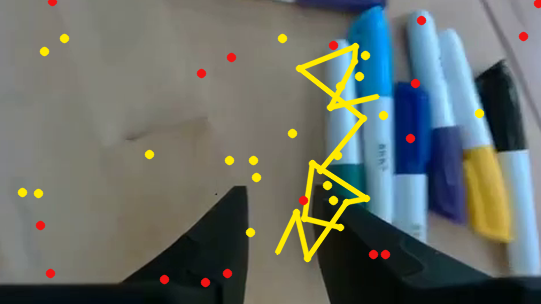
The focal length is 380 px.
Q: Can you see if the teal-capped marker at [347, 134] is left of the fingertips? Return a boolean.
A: False
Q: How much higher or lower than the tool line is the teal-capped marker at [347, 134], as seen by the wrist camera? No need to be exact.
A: 9 mm up
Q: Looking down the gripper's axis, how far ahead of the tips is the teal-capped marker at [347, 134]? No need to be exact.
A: 40 mm
